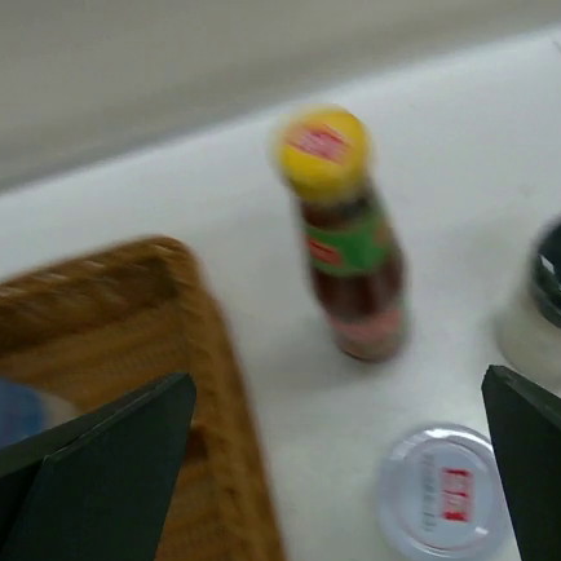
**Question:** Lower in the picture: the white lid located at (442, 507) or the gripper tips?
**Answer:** The white lid located at (442, 507) is lower in the picture.

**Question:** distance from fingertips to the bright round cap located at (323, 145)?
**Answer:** approx 0.083 m

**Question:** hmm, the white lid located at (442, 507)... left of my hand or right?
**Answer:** Right, that's it.

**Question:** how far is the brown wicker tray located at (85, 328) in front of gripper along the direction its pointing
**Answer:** 0.148 m forward.

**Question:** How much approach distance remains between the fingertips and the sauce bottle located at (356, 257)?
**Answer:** It's 0.074 m.

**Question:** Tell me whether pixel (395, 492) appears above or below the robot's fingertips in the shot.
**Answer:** Pixel (395, 492) appears below the robot's fingertips in the shot.

